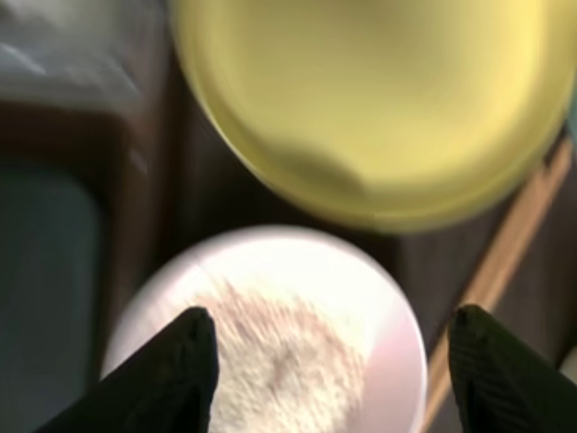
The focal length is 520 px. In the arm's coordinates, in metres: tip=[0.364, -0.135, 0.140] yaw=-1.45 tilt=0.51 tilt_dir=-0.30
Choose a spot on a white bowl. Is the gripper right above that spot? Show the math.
White bowl: pixel (312, 263)
Going straight down, the gripper lands at: (257, 230)
Error right in the picture ~ 0.023 m
Error up in the picture ~ -0.013 m
Picture right, in the arm's axes = (cos(yaw), sin(yaw)) = (cos(-1.45), sin(-1.45)) = (0.121, -0.993)
Picture up, in the arm's axes = (-sin(yaw), cos(yaw)) = (0.993, 0.121)
Move = error right * picture right + error up * picture up = 0.023 * (0.121, -0.993) + (-0.013) * (0.993, 0.121) = (-0.010, -0.024) m
New position = tip + move = (0.364, -0.135) + (-0.010, -0.024) = (0.354, -0.159) m
Length of the move = sqrt((-0.010)**2 + (-0.024)**2) = 0.026 m
Lined up (within 0.02 m)? 0.026 >= 0.02, so no
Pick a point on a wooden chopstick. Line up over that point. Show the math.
Wooden chopstick: pixel (511, 239)
Going straight down, the gripper lands at: (257, 230)
Error right in the picture ~ 0.127 m
Error up in the picture ~ -0.008 m
Picture right, in the arm's axes = (cos(yaw), sin(yaw)) = (cos(-1.45), sin(-1.45)) = (0.121, -0.993)
Picture up, in the arm's axes = (-sin(yaw), cos(yaw)) = (0.993, 0.121)
Move = error right * picture right + error up * picture up = 0.127 * (0.121, -0.993) + (-0.008) * (0.993, 0.121) = (0.007, -0.127) m
New position = tip + move = (0.364, -0.135) + (0.007, -0.127) = (0.371, -0.262) m
Length of the move = sqrt(0.007**2 + (-0.127)**2) = 0.127 m
Already lined up (within 0.02 m)? 0.127 >= 0.02, so no
